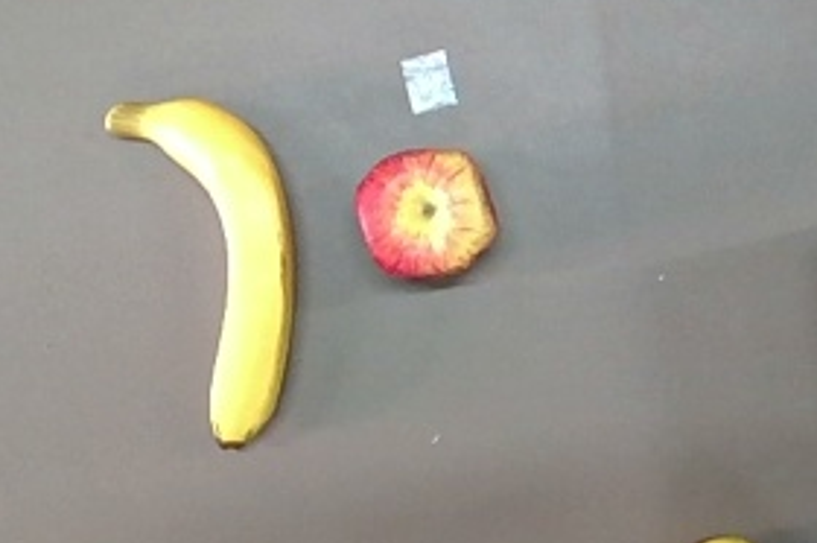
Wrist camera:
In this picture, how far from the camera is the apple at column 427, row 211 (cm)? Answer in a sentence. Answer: The camera sees the apple at column 427, row 211 at a depth of 54.3cm.
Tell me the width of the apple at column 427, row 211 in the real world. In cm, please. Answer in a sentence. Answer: The apple at column 427, row 211 has a width of 6.4cm.
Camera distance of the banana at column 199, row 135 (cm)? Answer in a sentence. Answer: The depth of the banana at column 199, row 135 is 57.9cm.
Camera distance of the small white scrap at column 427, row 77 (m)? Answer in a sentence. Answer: Relative to the camera, the small white scrap at column 427, row 77 sits at a depth of 0.598m.
